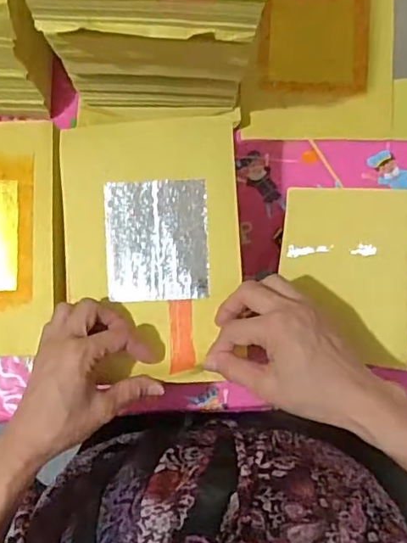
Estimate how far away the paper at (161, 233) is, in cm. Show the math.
Edge pixels: (146, 120), (158, 380)
Actual size ≈ 22.8 cm
Apparent size = √((158 - 146)² + (380 - 120)²) = 260 px
Focal length ≈ 550 px
Distance = focal length · actual size / apparent size = 550 · 22.8 / 260 = 48.2 cm
